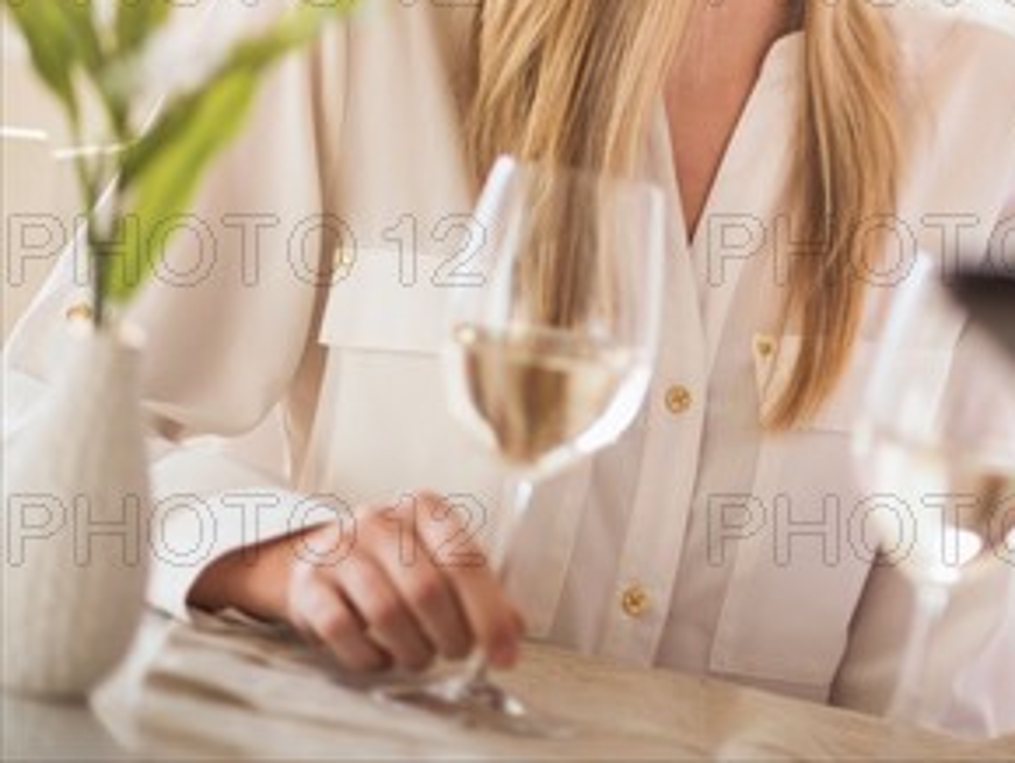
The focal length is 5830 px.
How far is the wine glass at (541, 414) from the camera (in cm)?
194.3
